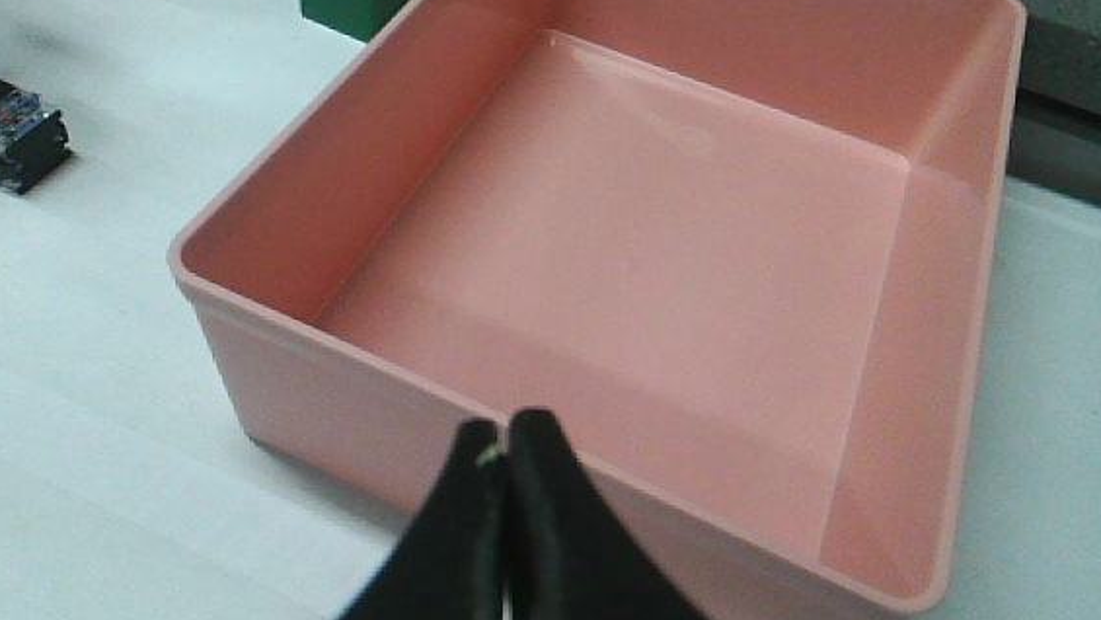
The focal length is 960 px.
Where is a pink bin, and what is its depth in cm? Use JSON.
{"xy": [657, 180], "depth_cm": 48.1}
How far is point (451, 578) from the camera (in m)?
0.078
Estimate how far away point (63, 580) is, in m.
0.323
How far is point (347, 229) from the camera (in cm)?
40.1
